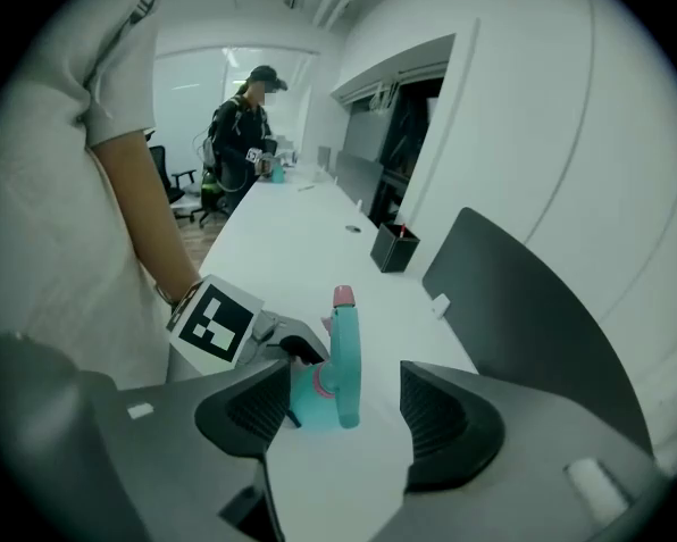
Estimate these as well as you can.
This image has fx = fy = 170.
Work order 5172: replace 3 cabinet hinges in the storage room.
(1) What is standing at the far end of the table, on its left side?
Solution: It is a person wearing dark clothes, a cap and a backpack.
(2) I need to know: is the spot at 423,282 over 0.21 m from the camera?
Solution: yes
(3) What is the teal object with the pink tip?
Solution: It is a spray bottle.
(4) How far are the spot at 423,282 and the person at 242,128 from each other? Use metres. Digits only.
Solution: 1.353
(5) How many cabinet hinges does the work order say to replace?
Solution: The work order says to replace 3 cabinet hinges.
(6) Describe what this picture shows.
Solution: A gripper camera looks along a long white table in an office, with a teal spray bottle between the gripper's jaws, a person's arm at the left, and another person in a cap standing at the far end.
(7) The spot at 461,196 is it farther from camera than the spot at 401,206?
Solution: no
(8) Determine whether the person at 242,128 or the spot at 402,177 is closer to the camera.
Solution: person at 242,128
